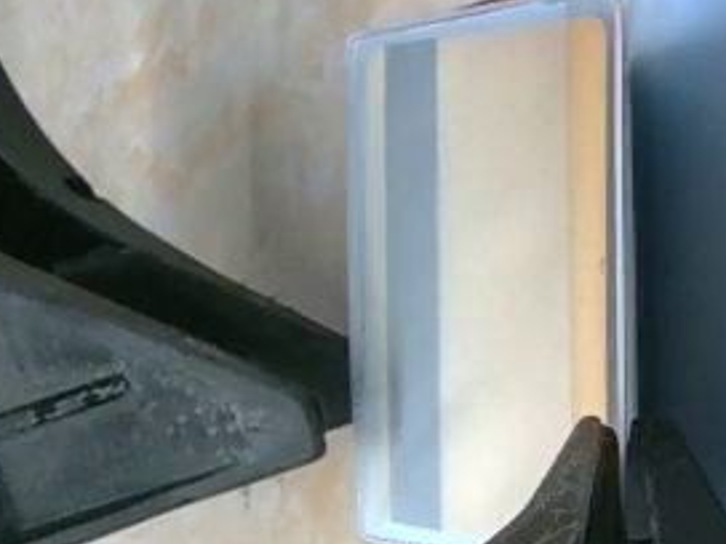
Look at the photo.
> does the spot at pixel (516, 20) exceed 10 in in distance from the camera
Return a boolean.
False
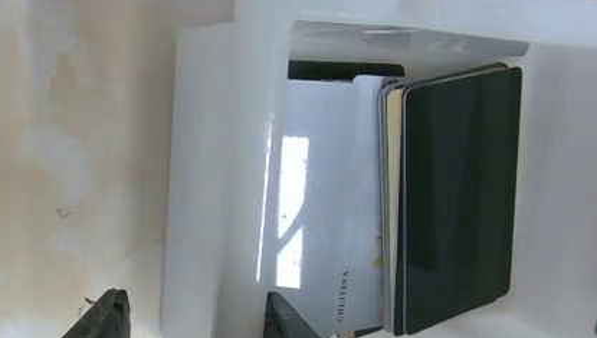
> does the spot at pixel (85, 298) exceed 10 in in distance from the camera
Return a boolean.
False
